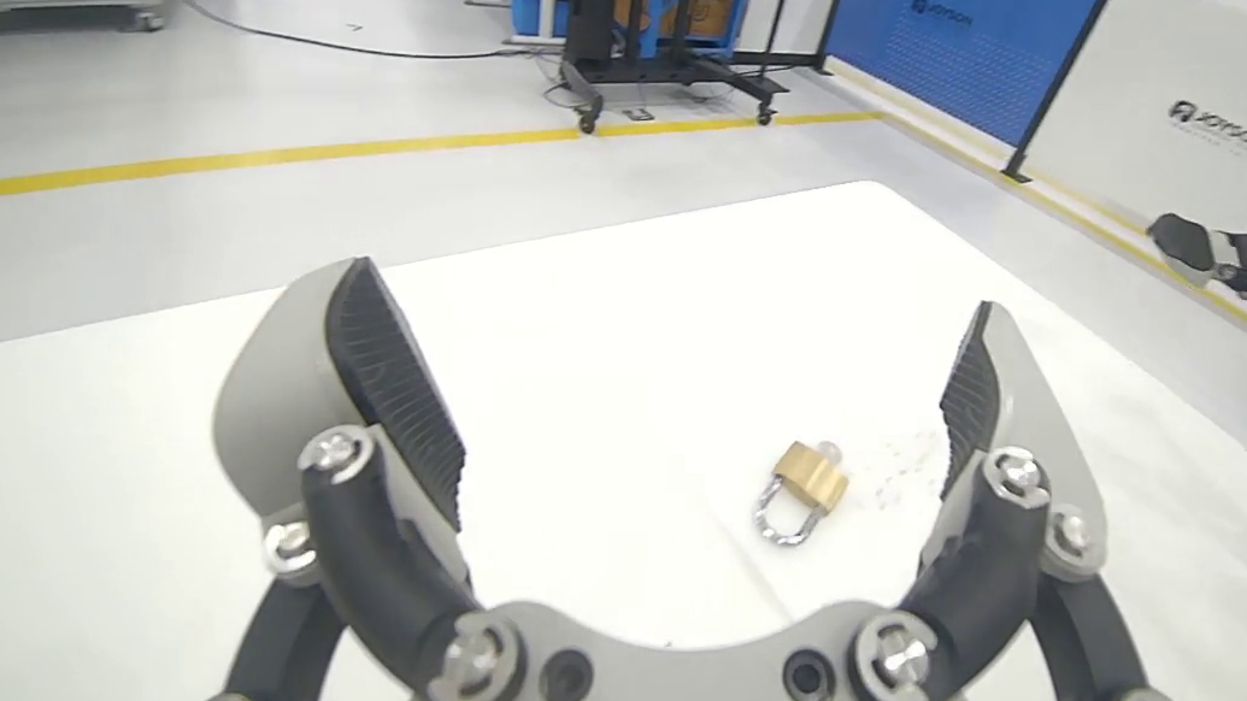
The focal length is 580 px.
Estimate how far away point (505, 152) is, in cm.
203.0
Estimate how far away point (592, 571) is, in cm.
31.2
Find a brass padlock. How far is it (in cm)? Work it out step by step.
Pixel: (806, 472)
Endpoints: (773, 473), (830, 511)
Span in the image = √((830 − 773)² + (511 − 473)²) = 69 px
Actual span ≈ 4.3 cm
Depth = focal length × actual span / span in the image = 580 × 4.3 / 69 = 36.1 cm
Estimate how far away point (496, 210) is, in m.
1.757
